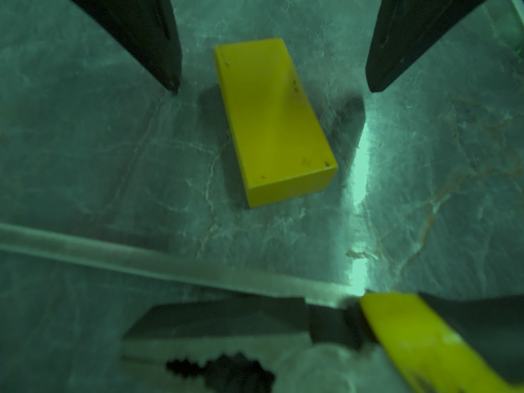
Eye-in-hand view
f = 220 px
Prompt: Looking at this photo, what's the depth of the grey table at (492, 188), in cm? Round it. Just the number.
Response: 8

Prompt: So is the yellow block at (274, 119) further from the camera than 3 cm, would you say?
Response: Yes

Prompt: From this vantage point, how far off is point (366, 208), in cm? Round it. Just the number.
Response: 8

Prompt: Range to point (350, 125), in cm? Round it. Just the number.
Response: 9

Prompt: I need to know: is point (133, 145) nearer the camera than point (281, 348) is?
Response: No

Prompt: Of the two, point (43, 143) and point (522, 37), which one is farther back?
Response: point (522, 37)

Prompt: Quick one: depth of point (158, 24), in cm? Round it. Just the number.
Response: 8

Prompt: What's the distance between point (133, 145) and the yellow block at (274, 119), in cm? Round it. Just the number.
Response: 5

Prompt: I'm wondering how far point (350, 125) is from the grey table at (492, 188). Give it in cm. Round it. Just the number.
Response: 6

